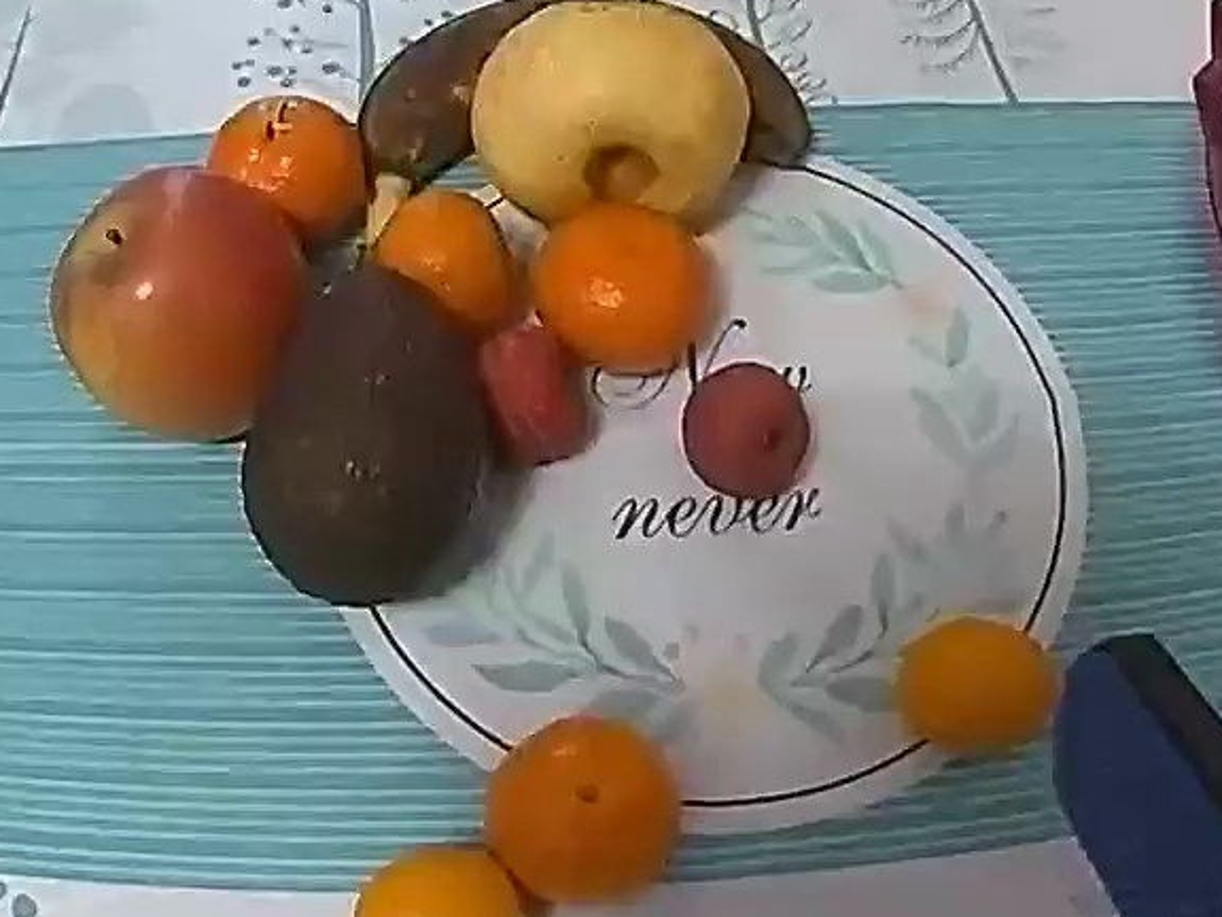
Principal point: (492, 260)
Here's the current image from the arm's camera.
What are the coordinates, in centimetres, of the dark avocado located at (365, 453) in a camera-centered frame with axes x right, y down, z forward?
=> (-2.7, 3.8, 27.9)
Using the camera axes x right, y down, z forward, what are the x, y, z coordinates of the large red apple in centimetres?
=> (-7.5, 0.1, 30.4)
